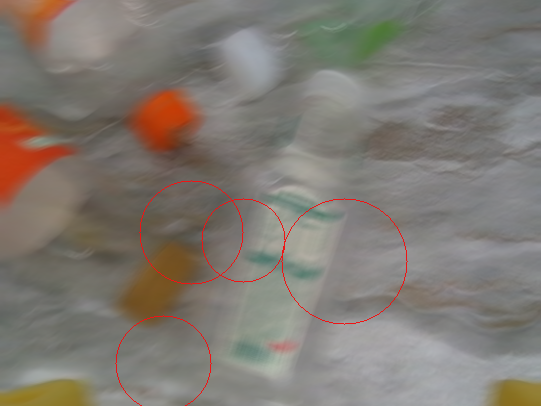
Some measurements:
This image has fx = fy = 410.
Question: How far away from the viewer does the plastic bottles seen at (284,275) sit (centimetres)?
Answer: ~16.2 cm

